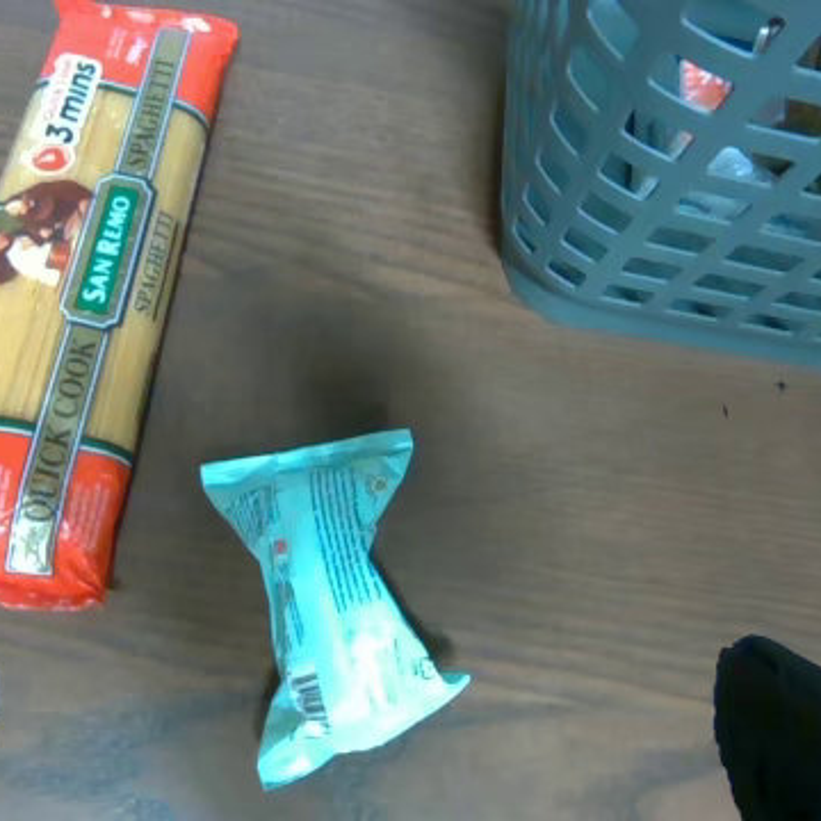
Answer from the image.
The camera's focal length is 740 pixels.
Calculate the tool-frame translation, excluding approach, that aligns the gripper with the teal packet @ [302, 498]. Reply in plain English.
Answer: The sideways and vertical offset from the gripper's axis to the teal packet @ [302, 498] is 0.019 metres to the left and 0.079 metres down.
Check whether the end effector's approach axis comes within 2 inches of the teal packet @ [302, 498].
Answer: No
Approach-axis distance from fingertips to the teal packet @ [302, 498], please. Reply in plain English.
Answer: The forward offset of the teal packet @ [302, 498] from the gripper's fingertips along the gripper's pointing direction is 0.165 metres.
